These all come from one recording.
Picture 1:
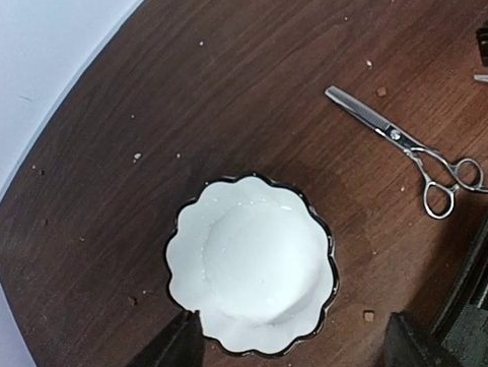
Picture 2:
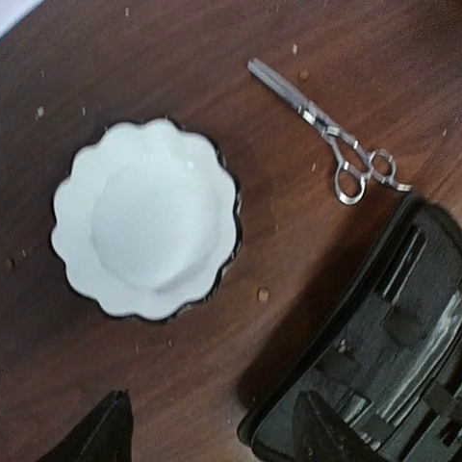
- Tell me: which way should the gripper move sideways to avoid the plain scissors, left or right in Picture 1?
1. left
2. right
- 1
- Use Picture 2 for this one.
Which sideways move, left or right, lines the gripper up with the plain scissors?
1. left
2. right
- 2
